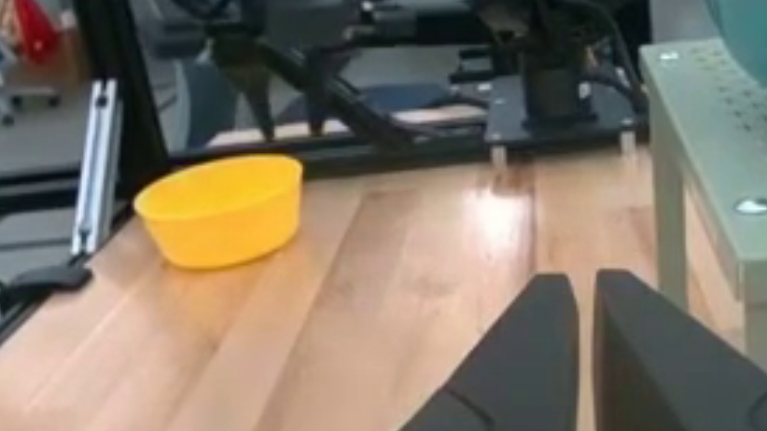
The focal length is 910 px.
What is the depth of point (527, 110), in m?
0.797
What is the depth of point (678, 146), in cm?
30.3
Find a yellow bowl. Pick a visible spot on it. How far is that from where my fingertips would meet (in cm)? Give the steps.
Where the fingertips would meet: at (587, 307), depth ~ 10.9 cm
Yellow bowl: at (242, 228), depth ~ 62.0 cm
Forward = object depth - fingertip depth = 62.0 - 10.9 = 51.1 cm
Right of the fingertips ~ -18.6 cm
Down from the fingertips ~ 3.3 cm
Distance = sqrt(forward**2 + right**2 + down**2) = sqrt(51.1**2 + (-18.6)**2 + 3.3**2) = 54.5 cm
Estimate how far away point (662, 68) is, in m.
0.385
